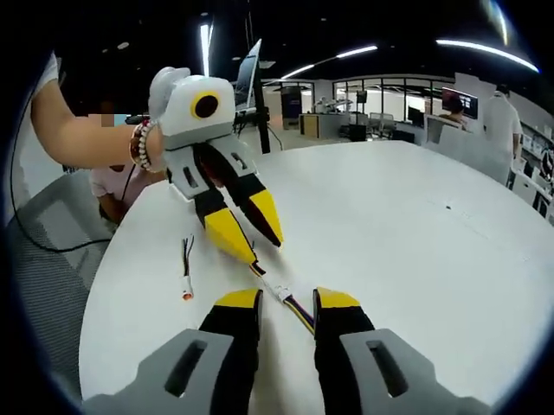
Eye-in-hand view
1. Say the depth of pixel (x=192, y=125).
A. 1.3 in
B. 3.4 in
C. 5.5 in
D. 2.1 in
C
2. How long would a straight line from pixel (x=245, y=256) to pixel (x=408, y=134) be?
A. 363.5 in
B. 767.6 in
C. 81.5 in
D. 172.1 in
D
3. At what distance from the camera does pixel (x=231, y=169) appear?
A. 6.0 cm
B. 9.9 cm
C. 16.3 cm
C
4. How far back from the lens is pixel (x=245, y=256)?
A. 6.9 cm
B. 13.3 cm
B
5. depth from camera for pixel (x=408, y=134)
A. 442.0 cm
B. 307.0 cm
B
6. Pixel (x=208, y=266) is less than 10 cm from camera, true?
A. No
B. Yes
A
